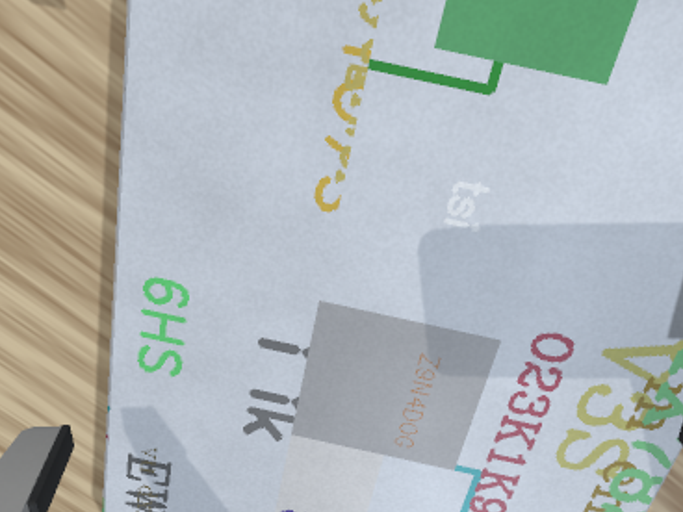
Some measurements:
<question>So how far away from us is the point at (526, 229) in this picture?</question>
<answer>12.0 cm.</answer>
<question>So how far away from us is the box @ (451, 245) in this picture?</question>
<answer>12.3 cm.</answer>
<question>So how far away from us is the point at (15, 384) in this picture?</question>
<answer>17.8 cm.</answer>
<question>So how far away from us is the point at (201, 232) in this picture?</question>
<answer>12.6 cm.</answer>
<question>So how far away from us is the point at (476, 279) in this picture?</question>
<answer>12.5 cm.</answer>
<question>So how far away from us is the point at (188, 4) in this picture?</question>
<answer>11.1 cm.</answer>
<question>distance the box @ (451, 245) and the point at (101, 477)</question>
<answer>12.1 cm.</answer>
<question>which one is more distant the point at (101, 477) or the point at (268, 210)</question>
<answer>The point at (101, 477).</answer>
